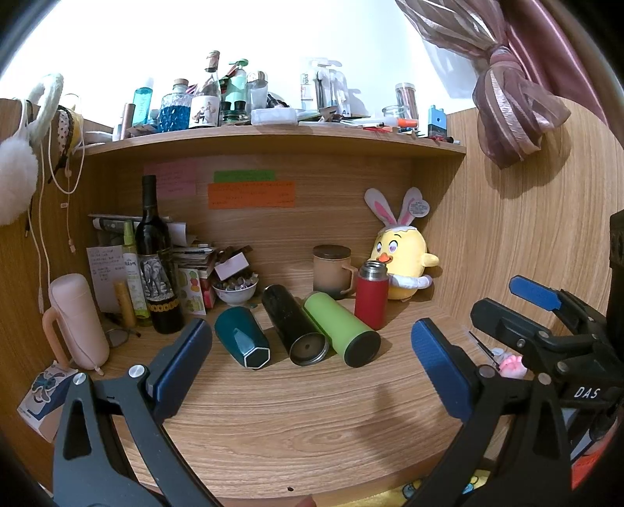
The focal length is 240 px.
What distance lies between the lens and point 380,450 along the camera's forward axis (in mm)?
189

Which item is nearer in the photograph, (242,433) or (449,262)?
(242,433)

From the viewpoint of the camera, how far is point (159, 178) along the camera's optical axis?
0.478m

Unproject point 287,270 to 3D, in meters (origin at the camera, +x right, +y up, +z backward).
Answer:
(-0.062, -0.043, -0.610)

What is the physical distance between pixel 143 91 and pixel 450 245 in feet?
2.456

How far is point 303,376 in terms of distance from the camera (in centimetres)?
31.8

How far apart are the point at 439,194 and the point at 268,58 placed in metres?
0.554

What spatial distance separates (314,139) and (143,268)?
369 mm

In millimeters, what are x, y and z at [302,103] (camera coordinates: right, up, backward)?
(-22, 343, -473)

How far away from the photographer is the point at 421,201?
1.795 ft

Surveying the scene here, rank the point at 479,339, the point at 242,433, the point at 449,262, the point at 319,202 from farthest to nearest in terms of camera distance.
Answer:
the point at 319,202
the point at 449,262
the point at 479,339
the point at 242,433

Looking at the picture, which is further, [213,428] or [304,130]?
[304,130]

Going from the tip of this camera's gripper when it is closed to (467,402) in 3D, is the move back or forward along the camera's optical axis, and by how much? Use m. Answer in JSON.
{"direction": "back", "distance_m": 0.075}

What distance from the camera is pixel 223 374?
0.308 meters

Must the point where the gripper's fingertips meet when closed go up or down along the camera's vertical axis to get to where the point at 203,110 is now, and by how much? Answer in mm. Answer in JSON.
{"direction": "up", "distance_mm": 266}

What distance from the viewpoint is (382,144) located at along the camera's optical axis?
0.388 meters

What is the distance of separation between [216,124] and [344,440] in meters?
0.484

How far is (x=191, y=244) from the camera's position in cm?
48.7

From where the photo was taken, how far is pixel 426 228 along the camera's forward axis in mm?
556

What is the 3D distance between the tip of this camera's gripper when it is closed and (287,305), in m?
0.291

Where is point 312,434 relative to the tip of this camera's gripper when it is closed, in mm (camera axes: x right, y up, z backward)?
(1, -174, -88)

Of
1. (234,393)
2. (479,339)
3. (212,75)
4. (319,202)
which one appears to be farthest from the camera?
(319,202)

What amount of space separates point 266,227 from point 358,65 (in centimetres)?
52.8

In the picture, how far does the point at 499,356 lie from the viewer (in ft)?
0.966

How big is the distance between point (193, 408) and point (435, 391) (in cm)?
33.1

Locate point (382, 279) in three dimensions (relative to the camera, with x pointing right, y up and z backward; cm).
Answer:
(12.4, -4.5, -40.8)
